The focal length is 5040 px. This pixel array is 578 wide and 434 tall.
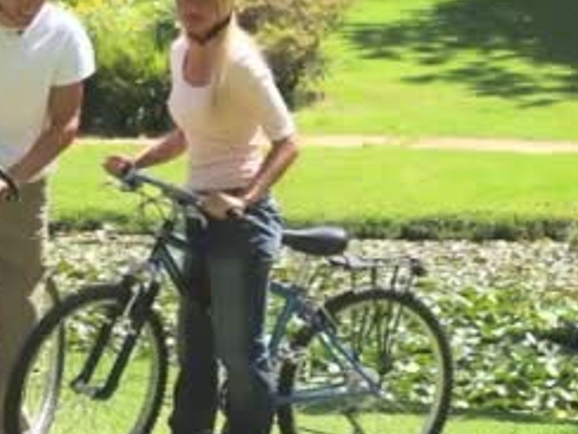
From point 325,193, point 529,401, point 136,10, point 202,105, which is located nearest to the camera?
point 202,105

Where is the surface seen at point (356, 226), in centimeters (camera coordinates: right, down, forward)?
(59, 8, 4407)

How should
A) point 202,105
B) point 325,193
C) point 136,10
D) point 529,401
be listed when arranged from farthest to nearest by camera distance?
point 136,10 > point 325,193 > point 529,401 > point 202,105

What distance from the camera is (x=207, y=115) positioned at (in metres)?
18.1

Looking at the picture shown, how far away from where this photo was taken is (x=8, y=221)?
18.9m

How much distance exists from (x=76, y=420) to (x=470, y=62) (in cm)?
4423

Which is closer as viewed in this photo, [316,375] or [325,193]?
[316,375]

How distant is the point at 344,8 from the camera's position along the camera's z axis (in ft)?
188

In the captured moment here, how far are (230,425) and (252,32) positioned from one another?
37095 millimetres

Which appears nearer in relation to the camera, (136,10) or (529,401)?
(529,401)

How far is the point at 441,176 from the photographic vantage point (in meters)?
47.2

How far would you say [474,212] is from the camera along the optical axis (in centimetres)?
4433

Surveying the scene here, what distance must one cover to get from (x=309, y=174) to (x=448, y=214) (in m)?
3.51

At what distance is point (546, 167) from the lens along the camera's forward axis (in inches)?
1894

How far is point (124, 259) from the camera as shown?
4065 cm

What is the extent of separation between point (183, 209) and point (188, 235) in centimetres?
34

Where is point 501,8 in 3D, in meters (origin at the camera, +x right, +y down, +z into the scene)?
(2.95, -2.90, 70.23)

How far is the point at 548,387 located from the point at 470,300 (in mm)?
5511

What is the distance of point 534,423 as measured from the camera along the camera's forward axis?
28365mm

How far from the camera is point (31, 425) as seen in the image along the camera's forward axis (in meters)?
18.6

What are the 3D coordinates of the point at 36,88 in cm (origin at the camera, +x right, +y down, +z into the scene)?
(-93, -47, 1850)

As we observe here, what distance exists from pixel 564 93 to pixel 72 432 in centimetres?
3986

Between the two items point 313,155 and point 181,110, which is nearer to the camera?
point 181,110
